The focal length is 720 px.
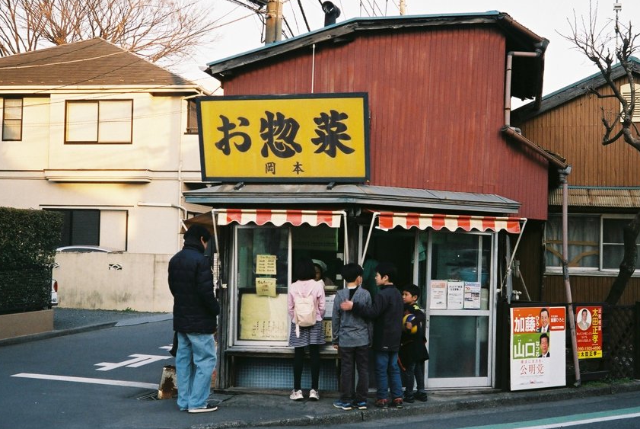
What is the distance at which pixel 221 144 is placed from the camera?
10.5 meters

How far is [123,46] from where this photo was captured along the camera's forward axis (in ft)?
112

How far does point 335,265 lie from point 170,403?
117 inches

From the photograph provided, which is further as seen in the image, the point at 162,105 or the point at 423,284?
the point at 162,105

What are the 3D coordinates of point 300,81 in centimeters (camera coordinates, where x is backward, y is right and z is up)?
(-1109, -29, 204)

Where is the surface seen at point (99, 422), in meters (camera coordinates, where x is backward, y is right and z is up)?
(-8.41, -2.59, -2.44)

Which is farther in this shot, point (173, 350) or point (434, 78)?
point (434, 78)

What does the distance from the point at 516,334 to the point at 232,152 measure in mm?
4880

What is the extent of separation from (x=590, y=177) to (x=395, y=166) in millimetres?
6728

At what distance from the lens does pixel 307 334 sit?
950 cm

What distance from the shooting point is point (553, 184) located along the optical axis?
14591 mm

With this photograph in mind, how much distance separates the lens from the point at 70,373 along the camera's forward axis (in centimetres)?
1160

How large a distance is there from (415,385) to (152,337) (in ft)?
26.5

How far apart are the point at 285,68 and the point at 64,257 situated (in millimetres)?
14587

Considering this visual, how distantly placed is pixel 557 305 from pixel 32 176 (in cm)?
2018

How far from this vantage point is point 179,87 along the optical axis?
968 inches

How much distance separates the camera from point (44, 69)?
26335 millimetres

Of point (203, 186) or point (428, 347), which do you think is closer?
point (428, 347)

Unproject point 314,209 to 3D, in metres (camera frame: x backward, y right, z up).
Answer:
(-9.75, -0.07, 0.06)

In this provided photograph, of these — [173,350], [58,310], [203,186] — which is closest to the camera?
[173,350]

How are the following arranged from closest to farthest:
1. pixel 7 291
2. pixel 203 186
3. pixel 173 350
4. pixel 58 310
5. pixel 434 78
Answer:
pixel 173 350, pixel 434 78, pixel 7 291, pixel 58 310, pixel 203 186

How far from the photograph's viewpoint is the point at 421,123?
1079 centimetres

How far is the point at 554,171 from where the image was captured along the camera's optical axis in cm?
1304
